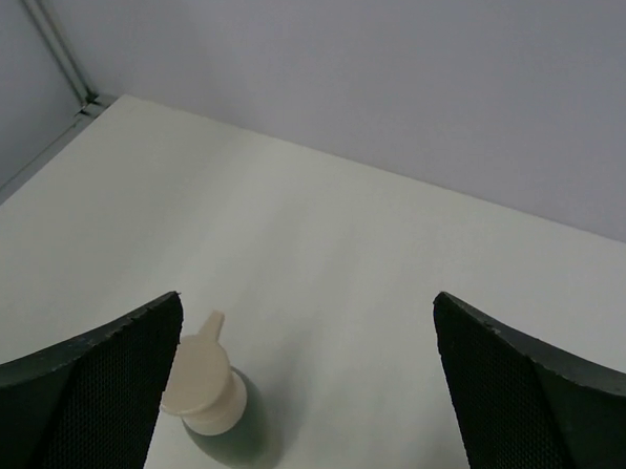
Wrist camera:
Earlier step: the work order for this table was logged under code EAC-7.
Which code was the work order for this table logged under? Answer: EAC-7
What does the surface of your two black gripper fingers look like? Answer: They have a fine, dotted or mesh-like texture.
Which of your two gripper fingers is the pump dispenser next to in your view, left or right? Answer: Left
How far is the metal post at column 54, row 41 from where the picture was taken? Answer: 26.2 inches
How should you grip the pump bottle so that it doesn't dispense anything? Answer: Hold it gently around its body and avoid pressing down on the pump top.
